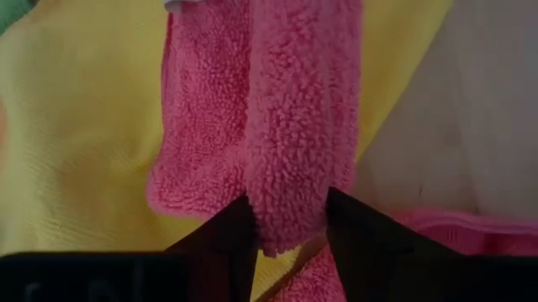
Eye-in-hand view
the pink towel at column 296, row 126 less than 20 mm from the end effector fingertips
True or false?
false
